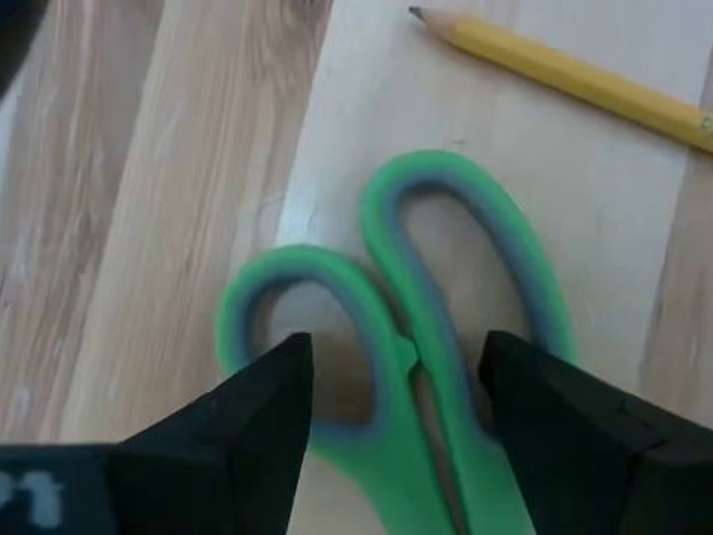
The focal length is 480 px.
[INFO] depth to the spot at 434,514 (meters): 0.104
[INFO] depth to the green-handled scissors at 434,332 (meters): 0.103
[INFO] camera-to-yellow pencil at 614,98 distance (meters): 0.103
[INFO] est. distance the green-handled scissors at 434,332 to the spot at 168,256 (meters): 0.066
[INFO] depth to the spot at 257,55 (meters): 0.115
[INFO] depth at the spot at 168,256 (meters): 0.116
